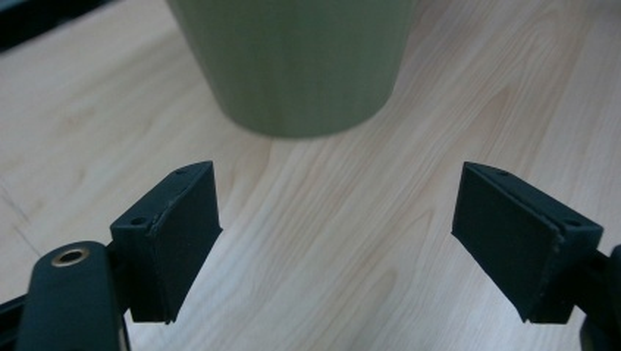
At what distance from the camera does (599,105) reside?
0.820ft

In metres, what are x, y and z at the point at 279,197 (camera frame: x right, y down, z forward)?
(-0.021, 0.015, 0.215)

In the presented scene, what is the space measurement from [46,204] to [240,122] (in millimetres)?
148

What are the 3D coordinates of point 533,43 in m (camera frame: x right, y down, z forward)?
(0.217, -0.128, 0.307)

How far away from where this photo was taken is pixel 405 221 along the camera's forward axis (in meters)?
0.198

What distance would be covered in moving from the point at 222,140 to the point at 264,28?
0.101m

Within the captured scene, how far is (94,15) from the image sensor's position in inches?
15.94

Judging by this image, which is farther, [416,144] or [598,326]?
[416,144]

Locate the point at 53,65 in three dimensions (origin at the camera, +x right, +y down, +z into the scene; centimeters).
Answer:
(-27.3, -11.7, 33.7)

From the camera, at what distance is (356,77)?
0.216 metres

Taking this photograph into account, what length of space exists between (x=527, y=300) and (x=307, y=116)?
17.9 centimetres

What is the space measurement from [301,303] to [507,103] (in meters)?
0.226

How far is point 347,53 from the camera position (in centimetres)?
19.8

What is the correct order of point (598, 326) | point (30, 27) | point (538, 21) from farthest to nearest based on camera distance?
1. point (30, 27)
2. point (538, 21)
3. point (598, 326)

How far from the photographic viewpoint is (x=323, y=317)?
16.7 centimetres

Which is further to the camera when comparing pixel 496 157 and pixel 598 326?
pixel 496 157

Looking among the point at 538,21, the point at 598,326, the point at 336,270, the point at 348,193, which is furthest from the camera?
the point at 538,21

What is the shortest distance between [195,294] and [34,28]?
86.74 inches

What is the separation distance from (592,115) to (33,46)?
559 mm

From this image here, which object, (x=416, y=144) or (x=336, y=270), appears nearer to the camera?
(x=336, y=270)

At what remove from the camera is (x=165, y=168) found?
9.31 inches

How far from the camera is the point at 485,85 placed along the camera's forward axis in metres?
0.273

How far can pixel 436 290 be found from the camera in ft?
0.564
